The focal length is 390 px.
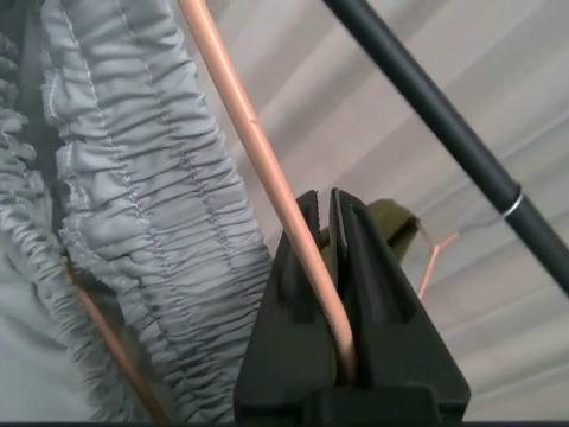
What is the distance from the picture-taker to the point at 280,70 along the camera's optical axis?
1050 millimetres

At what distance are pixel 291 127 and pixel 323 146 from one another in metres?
0.11

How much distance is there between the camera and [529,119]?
2.777 ft

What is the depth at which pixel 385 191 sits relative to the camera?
1.03 meters

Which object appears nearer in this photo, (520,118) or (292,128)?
(520,118)

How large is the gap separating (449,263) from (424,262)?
2.80 inches

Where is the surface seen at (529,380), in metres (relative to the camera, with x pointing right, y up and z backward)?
(0.708, -0.482, -1.079)

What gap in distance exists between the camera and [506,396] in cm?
113.2

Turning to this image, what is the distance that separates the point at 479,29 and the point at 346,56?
30.5 centimetres

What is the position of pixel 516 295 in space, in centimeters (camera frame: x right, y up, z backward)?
(62.9, -22.3, -101.6)

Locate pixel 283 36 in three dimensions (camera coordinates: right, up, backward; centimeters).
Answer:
(-0.1, 47.0, -101.2)

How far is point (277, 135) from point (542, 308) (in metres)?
0.86

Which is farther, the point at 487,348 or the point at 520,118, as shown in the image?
the point at 487,348

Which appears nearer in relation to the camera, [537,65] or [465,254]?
[537,65]

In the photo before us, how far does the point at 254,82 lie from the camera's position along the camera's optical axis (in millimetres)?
1085

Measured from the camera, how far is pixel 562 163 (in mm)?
855

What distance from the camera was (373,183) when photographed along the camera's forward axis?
41.19 inches

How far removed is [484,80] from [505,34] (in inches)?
3.83

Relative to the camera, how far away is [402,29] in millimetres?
876

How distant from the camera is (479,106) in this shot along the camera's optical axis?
877 mm

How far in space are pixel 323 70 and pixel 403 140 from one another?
0.28m
